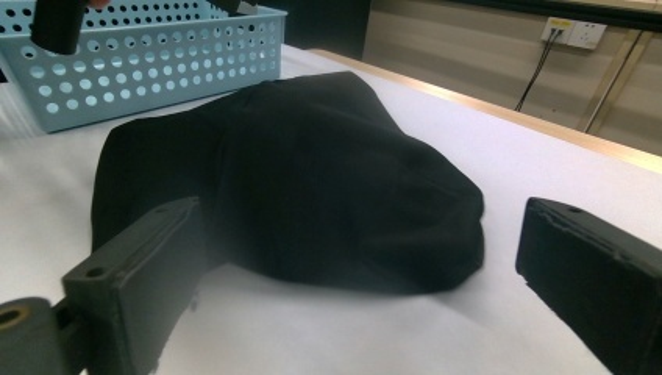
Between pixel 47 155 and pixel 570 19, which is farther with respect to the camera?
pixel 570 19

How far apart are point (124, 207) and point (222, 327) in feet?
0.281

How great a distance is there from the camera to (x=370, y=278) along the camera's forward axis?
19.3cm

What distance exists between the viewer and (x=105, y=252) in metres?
0.065

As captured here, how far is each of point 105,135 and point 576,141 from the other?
1.676 feet

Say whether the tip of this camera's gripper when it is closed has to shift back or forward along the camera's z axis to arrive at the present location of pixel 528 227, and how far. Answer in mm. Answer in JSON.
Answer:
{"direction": "back", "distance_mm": 26}

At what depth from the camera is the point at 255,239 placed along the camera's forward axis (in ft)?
0.613

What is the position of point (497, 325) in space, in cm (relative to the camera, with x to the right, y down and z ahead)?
(8.5, 7.1, 17.3)

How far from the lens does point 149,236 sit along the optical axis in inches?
2.80

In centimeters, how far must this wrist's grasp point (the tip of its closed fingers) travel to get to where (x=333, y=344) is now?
8.4

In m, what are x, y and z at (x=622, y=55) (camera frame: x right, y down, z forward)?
(0.951, -0.429, 1.099)

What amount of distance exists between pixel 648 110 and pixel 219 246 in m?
1.487

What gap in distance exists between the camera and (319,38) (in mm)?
1161

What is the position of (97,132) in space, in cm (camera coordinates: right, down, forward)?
(-21.7, -5.1, 31.3)

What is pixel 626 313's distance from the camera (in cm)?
6.3

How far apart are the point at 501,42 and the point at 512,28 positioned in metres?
0.058

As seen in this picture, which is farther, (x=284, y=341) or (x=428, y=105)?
(x=428, y=105)

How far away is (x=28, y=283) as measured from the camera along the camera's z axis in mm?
178

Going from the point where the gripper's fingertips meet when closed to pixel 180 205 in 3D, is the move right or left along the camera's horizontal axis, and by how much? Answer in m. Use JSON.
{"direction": "left", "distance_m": 0.047}

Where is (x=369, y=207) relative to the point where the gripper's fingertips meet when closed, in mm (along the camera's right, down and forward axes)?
(14, 5, 89)

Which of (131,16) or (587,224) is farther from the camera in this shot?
(131,16)

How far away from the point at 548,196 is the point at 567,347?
0.140 meters

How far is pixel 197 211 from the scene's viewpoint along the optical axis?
89mm

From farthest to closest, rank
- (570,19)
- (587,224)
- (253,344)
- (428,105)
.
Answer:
1. (570,19)
2. (428,105)
3. (253,344)
4. (587,224)

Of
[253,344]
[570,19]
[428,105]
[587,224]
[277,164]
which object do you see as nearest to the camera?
[587,224]

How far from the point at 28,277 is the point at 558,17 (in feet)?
4.793

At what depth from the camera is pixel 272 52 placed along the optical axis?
42.7cm
